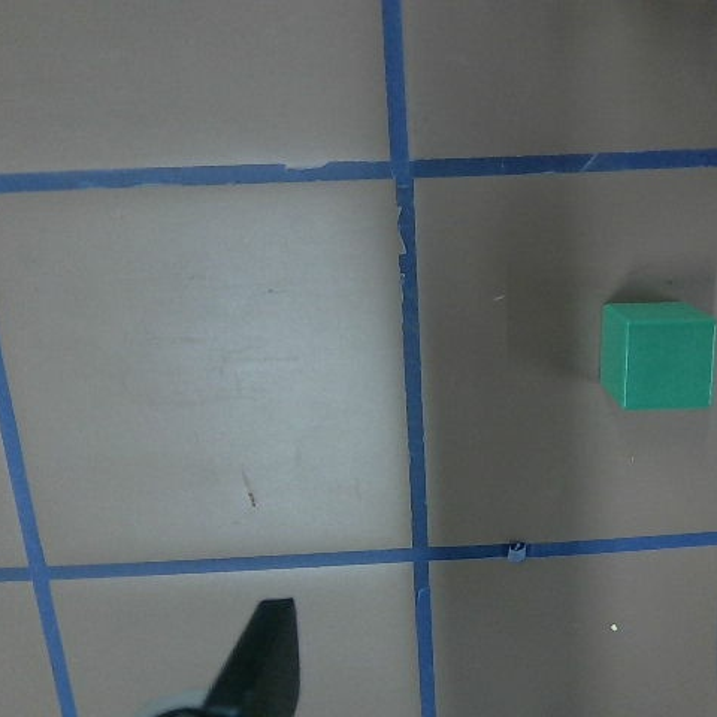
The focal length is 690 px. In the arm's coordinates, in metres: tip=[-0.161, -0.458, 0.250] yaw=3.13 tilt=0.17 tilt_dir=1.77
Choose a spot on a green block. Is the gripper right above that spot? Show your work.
Green block: pixel (659, 347)
Spot straight below the gripper: (453, 341)
Offset right in the image ≈ 0.109 m
Offset up in the image ≈ 0.006 m
Image right, in the arm's axes = (cos(yaw), sin(yaw)) = (cos(3.13), sin(3.13)) = (-1.000, 0.012)
Image up, in the arm's axes = (-sin(yaw), cos(yaw)) = (-0.012, -1.000)
Move = offset right × image right + offset up × image up = 0.109 × (-1.000, 0.012) + 0.006 × (-0.012, -1.000) = (-0.109, -0.005) m
Target = tip + move = (-0.161, -0.458) + (-0.109, -0.005) = (-0.270, -0.463) m
Length of the move = √((-0.109)² + (-0.005)²) = 0.109 m
Lined up (within 0.02 m)? 0.109 ≥ 0.02, so no
